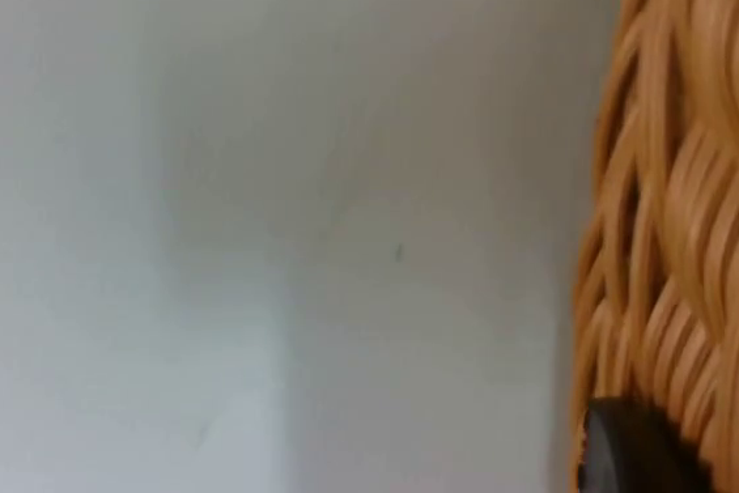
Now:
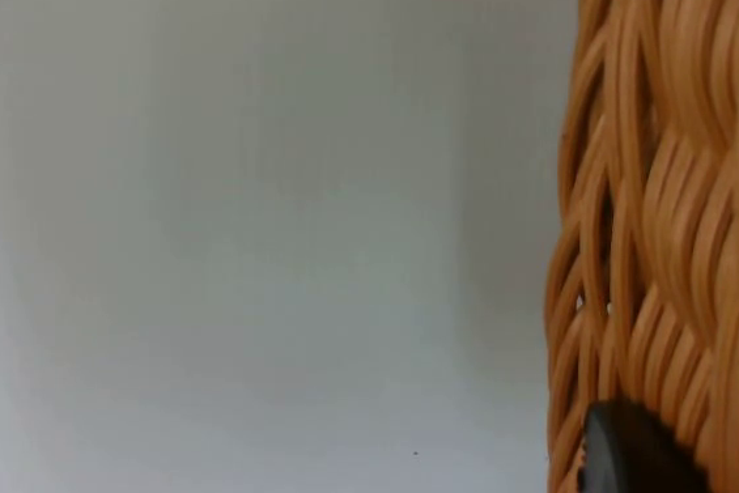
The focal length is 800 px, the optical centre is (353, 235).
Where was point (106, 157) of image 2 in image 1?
out of view
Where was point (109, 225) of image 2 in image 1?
out of view
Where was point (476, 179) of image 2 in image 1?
out of view
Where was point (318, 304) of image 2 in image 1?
out of view
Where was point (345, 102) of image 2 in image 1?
out of view
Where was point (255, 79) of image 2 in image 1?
out of view
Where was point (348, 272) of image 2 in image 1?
out of view
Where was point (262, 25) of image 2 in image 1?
out of view
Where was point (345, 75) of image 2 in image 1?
out of view
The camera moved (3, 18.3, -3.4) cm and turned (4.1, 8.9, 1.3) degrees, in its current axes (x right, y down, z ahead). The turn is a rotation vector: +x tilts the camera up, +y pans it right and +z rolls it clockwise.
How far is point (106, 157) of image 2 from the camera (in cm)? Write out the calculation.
Same point in image 1: out of view, so can't triangulate
Depth by eye ≈ 20.8 cm
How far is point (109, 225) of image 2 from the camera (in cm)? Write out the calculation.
Same point in image 1: out of view, so can't triangulate
Depth by eye ≈ 21.2 cm
